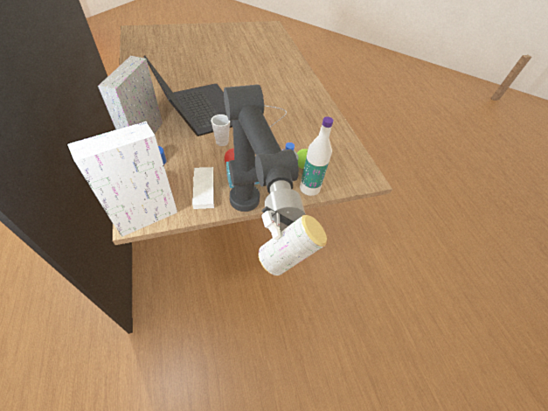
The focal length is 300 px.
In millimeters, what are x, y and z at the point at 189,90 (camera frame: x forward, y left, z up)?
(1390, 395, 536)

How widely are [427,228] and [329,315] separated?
98.0 cm

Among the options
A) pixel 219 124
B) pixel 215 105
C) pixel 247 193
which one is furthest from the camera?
pixel 215 105

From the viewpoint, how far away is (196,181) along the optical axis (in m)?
1.041

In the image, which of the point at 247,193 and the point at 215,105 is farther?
the point at 215,105

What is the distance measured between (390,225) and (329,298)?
0.723m

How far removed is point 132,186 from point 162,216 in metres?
0.177

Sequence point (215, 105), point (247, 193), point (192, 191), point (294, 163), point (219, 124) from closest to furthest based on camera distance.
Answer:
1. point (294, 163)
2. point (247, 193)
3. point (192, 191)
4. point (219, 124)
5. point (215, 105)

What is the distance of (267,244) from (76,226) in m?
0.869

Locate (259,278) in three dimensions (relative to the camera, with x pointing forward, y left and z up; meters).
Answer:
(1.755, 0.087, -0.428)

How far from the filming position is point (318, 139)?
911 mm

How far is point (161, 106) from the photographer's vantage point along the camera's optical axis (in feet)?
4.333

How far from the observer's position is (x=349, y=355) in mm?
1542

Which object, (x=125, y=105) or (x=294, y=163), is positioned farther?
(x=125, y=105)

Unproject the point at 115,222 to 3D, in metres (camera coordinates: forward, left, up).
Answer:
(0.859, 0.455, -0.049)

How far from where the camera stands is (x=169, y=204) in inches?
36.77

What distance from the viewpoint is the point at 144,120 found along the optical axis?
111.2 cm

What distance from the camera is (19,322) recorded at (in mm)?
1510

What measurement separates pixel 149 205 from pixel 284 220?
488mm

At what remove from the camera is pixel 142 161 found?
2.507 ft

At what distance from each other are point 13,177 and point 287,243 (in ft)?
2.429

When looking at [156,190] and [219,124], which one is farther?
[219,124]

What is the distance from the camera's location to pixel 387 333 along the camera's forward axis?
5.328 feet
